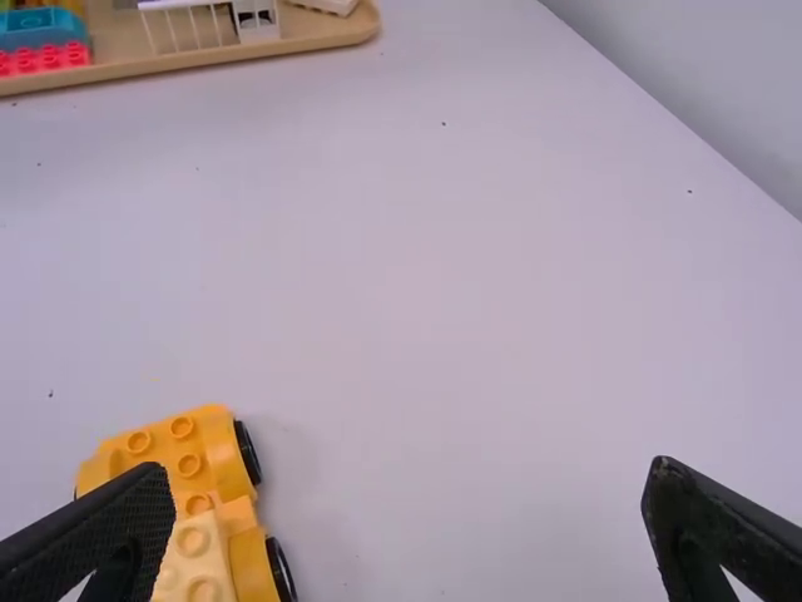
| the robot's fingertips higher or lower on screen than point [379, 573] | higher |
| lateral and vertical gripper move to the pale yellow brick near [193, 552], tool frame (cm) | left by 7; down by 6 |
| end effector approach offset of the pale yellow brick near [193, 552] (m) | 0.03 |
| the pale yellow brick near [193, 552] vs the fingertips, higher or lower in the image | lower |
